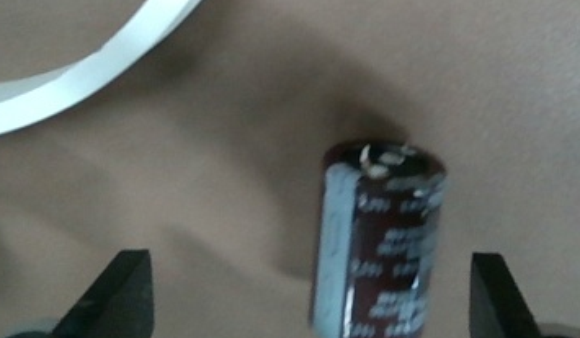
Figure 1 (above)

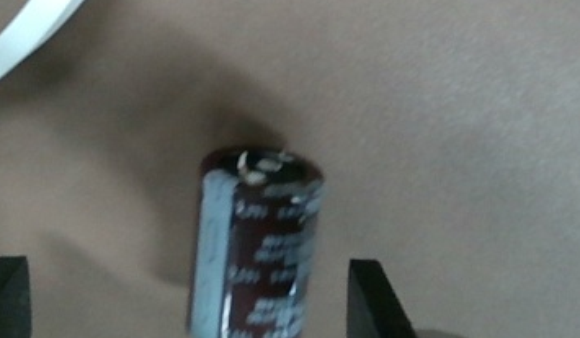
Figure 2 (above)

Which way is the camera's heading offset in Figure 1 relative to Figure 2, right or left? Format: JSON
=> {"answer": "left"}
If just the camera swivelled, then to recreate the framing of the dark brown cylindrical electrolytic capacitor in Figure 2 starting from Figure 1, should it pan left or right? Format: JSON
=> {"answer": "right"}
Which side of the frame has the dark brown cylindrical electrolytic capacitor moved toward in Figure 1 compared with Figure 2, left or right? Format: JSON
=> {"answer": "right"}
